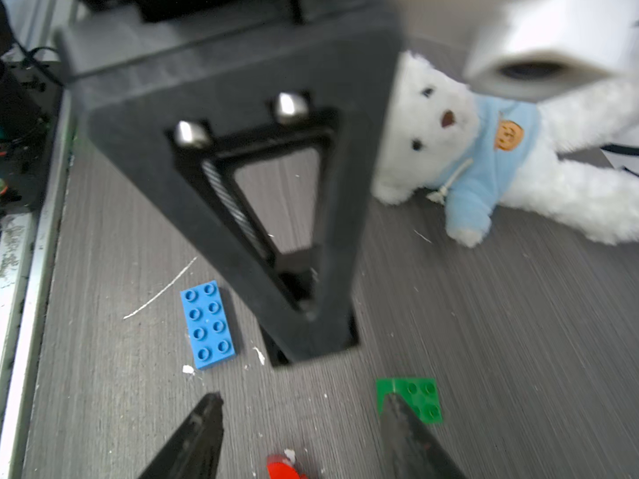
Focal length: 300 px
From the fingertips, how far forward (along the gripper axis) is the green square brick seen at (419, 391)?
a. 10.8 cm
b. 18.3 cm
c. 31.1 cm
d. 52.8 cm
a
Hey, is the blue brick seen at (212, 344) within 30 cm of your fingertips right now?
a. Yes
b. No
a
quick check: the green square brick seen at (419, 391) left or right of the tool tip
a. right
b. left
a
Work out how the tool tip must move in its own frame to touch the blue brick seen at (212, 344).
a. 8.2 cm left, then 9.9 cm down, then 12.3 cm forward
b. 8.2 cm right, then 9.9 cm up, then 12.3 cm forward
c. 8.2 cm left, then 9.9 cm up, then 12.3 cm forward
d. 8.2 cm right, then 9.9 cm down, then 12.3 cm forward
a
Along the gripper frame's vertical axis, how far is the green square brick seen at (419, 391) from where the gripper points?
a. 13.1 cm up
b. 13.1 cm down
b
